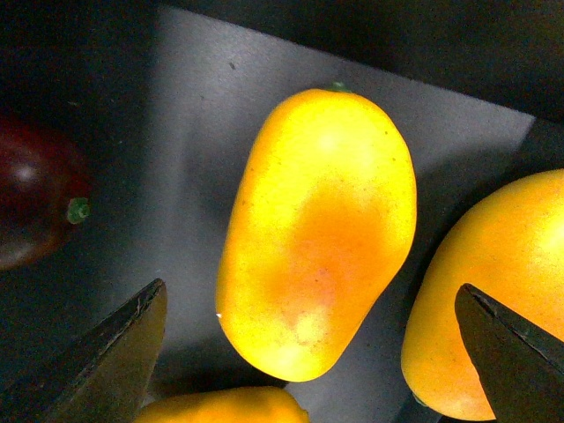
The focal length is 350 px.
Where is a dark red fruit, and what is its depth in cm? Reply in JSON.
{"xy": [31, 203], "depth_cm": 10.9}
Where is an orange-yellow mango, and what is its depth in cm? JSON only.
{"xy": [317, 229], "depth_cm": 10.7}
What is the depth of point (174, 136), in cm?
14.7
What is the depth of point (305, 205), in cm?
10.6
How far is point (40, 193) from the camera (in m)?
0.11
